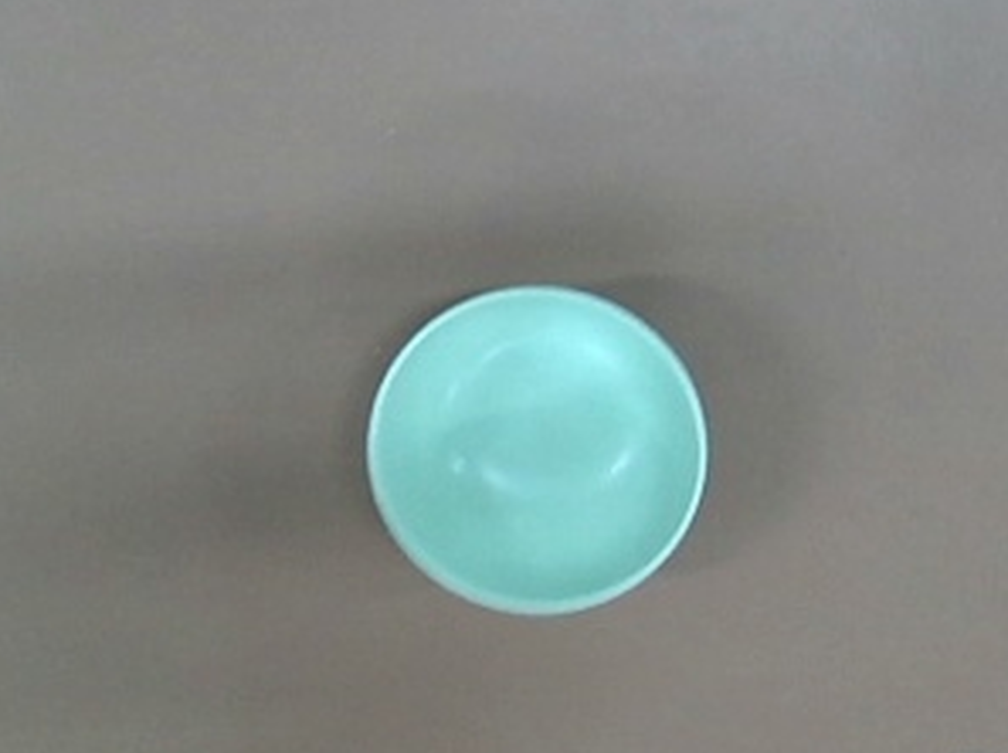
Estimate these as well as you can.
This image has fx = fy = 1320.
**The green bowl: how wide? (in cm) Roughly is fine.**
Approximately 14 cm.

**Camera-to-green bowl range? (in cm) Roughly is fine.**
Approximately 57 cm.

